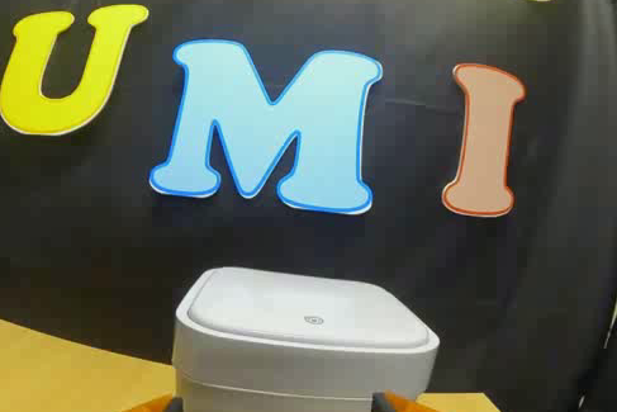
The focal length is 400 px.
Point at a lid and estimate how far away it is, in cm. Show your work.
Position in the image: (254, 303)
Opposite edges: (193, 296), (422, 323)
Size in the image = √((422 - 193)² + (323 - 296)²) = 231 px
Real size ≈ 18.9 cm
Distance = focal length × real size / size in the image = 400 × 18.9 / 231 = 32.7 cm
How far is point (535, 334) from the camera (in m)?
0.649
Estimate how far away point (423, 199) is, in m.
0.636
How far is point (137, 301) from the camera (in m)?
0.679
